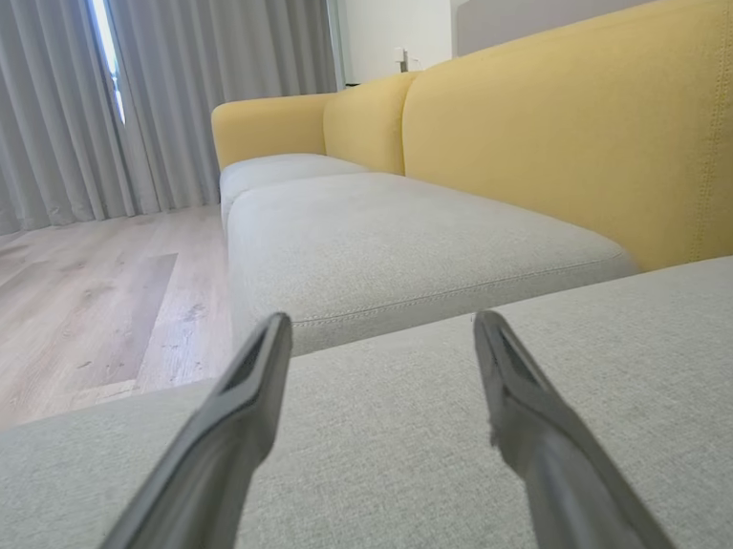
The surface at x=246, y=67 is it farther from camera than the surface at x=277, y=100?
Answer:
Yes.
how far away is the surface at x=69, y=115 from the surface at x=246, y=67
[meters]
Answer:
1.19 m.
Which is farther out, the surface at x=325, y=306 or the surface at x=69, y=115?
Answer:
The surface at x=69, y=115.
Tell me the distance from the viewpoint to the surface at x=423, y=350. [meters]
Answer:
0.34 m.
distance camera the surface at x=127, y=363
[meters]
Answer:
1.20 m.
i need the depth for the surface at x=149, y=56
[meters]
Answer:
3.12 m.
